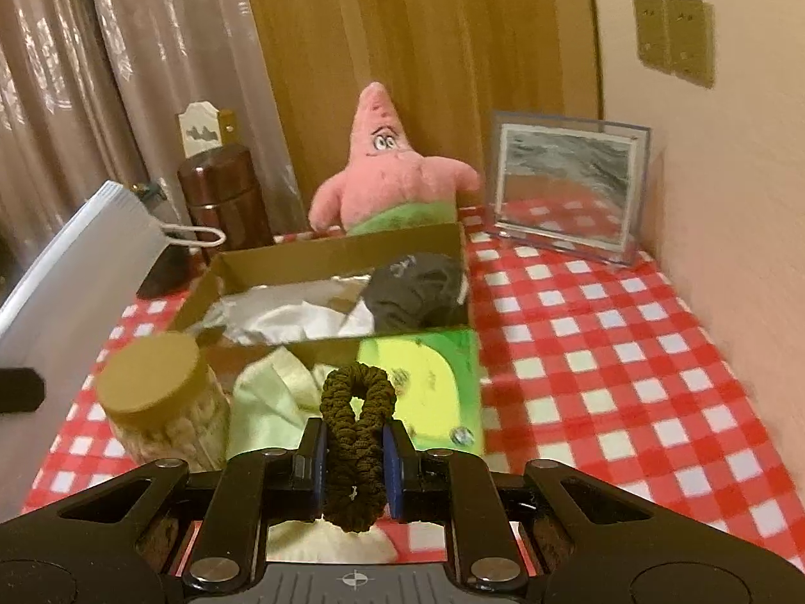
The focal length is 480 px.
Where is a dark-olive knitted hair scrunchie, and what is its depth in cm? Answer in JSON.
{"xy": [353, 502], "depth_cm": 12.1}
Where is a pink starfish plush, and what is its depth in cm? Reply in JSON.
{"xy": [385, 175], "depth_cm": 59.0}
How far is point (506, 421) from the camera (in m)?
0.396
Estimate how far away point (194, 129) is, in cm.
124.7
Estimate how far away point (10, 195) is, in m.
1.696
